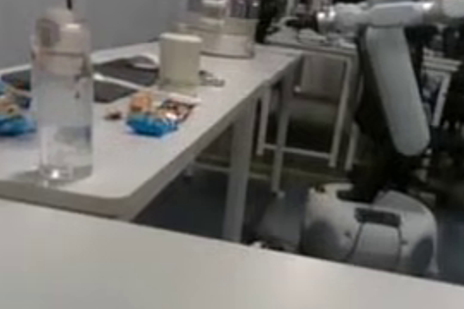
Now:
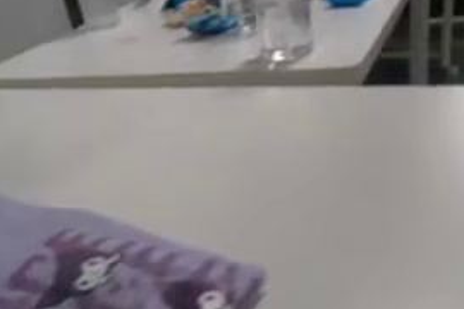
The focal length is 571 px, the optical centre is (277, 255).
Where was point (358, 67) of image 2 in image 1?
[125, 200]
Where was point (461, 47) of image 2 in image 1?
[289, 174]
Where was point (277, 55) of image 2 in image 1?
[54, 173]
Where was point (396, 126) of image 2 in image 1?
[126, 267]
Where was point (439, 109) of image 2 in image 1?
[172, 256]
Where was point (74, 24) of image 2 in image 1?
out of view
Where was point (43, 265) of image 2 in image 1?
out of view
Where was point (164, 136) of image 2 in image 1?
out of view
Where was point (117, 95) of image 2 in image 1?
out of view
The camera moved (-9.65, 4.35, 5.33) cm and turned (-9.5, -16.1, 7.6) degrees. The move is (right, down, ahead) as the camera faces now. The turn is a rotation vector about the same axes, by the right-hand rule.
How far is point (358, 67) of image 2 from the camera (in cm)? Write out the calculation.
In image 1: (125, 200)
Lens distortion: small
Corrected for the turn = (125, 200) rotated by (9.5, 16.1, -7.6) degrees = (275, 116)
Shift in x = 275 - 358 = -83 px
Pixels from centre = 275 - 277 = -2 px
Depth = (focal length × move right - pixels from centre × move ahead) / shift = (571 × (-9.65) - (-2) × 5.33) / (-83) = (-5510.15 - (-10.66)) / (-83) = -5499.49 / (-83) = 66.3 cm
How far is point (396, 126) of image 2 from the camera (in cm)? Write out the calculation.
In image 1: (126, 267)
Lens distortion: small
Corrected for the turn = (126, 267) rotated by (9.5, 16.1, -7.6) degrees = (286, 182)
Shift in x = 286 - 396 = -110 px
Pixels from centre = 286 - 277 = 9 px
Depth = (focal length × move right - pixels from centre × move ahead) / shift = (571 × (-9.65) - 9 × 5.33) / (-110) = (-5510.15 - 47.97) / (-110) = -5558.12 / (-110) = 50.5 cm
